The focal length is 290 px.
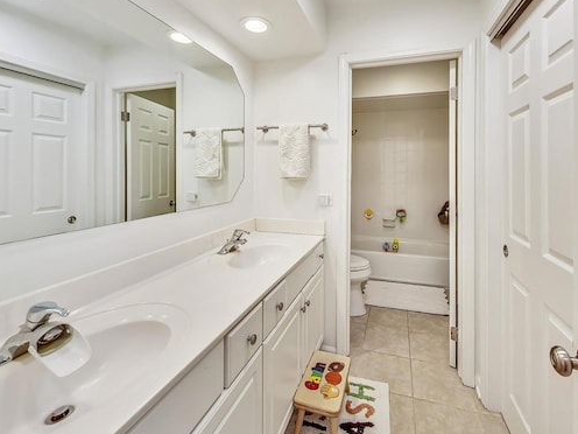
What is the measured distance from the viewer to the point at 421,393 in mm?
1707

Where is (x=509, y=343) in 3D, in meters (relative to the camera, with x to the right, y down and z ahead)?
(1.02, 0.58, 1.36)

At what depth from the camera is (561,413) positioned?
0.98 m

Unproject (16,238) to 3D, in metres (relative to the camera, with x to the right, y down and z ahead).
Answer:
(-0.76, 0.06, 0.84)

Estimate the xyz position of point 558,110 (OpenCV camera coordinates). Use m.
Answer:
(0.89, -0.35, 0.94)

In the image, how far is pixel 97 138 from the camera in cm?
102

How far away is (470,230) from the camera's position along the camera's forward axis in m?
1.66

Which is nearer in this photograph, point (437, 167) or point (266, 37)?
point (266, 37)

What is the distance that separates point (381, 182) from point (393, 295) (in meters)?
1.40

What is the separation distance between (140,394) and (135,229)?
2.54 feet

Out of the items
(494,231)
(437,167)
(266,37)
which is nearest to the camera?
(494,231)

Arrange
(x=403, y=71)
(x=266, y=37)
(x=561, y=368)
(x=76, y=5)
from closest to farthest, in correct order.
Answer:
(x=561, y=368), (x=76, y=5), (x=266, y=37), (x=403, y=71)

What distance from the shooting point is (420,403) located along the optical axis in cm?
164

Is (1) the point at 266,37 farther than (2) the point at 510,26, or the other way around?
(1) the point at 266,37

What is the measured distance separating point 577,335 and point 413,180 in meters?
3.17

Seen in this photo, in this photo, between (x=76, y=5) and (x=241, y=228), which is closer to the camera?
(x=76, y=5)

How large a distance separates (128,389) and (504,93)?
1.80 metres

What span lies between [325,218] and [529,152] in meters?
1.13

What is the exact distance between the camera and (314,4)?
161cm

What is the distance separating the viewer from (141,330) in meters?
0.89

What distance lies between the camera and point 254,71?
6.79 feet

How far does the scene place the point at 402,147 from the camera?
11.7 ft

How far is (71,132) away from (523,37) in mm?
1734
